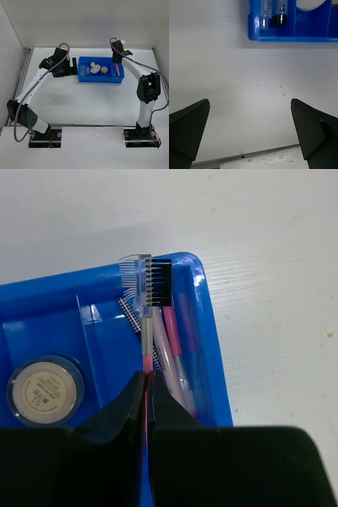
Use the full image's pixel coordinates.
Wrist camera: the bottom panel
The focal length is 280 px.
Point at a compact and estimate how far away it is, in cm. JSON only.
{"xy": [45, 393], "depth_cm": 23.5}
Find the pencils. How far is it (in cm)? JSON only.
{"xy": [175, 352], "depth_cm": 26.0}
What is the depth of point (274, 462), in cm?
3.1
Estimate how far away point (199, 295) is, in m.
0.19
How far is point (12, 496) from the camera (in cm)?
2.9
